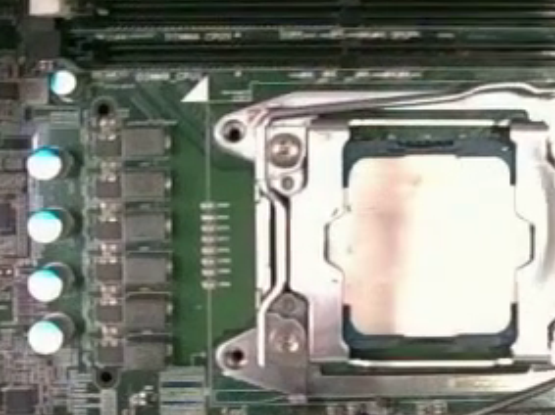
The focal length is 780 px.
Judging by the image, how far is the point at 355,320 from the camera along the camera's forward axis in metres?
0.190

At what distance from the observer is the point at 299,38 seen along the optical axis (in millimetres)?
193

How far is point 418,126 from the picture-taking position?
19.1cm

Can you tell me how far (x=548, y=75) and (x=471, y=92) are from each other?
0.021 metres

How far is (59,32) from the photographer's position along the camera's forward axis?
17.4 cm

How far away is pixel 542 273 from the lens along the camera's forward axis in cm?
19.1

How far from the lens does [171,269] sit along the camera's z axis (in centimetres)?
19.6

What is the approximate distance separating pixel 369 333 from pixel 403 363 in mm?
11

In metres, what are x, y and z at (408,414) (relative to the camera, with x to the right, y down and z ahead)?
(0.033, 0.052, 0.196)

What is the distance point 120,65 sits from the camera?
0.627ft

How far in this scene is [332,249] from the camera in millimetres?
190

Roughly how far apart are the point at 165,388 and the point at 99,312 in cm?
2.5

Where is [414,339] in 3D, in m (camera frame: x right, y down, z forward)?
(0.034, 0.033, 0.194)

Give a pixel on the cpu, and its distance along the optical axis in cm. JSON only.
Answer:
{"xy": [422, 235], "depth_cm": 18.9}

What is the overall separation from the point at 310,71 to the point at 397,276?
5.5 cm
